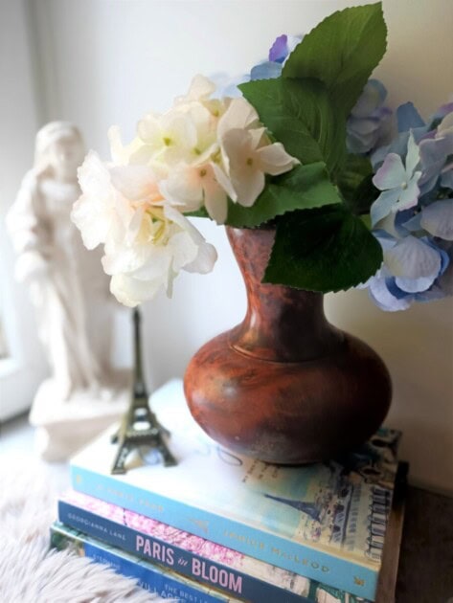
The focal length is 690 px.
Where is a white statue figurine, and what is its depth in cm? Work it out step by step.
Position in the image: (61, 291)
Edges: (47, 124), (76, 446)
Span in the image = √((76 − 47)² + (446 − 124)²) = 323 px
Actual span ≈ 27.7 cm
Distance from the camera = focal length × actual span ÷ span in the image = 690 × 27.7 ÷ 323 = 59.2 cm
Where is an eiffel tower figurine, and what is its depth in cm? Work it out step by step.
Position in the image: (140, 417)
Edges: (124, 471), (136, 308)
Span in the image = √((136 − 124)² + (471 − 308)²) = 163 px
Actual span ≈ 12.2 cm
Distance from the camera = focal length × actual span ÷ span in the image = 690 × 12.2 ÷ 163 = 51.6 cm
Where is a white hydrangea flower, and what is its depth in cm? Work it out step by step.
Position in the image: (171, 189)
Edges: (102, 263), (250, 104)
Span in the image = √((250 − 102)² + (263 − 104)²) = 217 px
Actual span ≈ 11.6 cm
Distance from the camera = focal length × actual span ÷ span in the image = 690 × 11.6 ÷ 217 = 36.9 cm
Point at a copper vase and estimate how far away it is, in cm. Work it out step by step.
Position in the image: (285, 373)
Edges: (228, 228), (333, 456)
Span in the image = √((333 − 228)² + (456 − 228)²) = 251 px
Actual span ≈ 16.0 cm
Distance from the camera = focal length × actual span ÷ span in the image = 690 × 16.0 ÷ 251 = 44.0 cm
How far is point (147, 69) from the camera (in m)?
0.59
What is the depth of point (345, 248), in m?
0.37
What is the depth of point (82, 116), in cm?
64.3
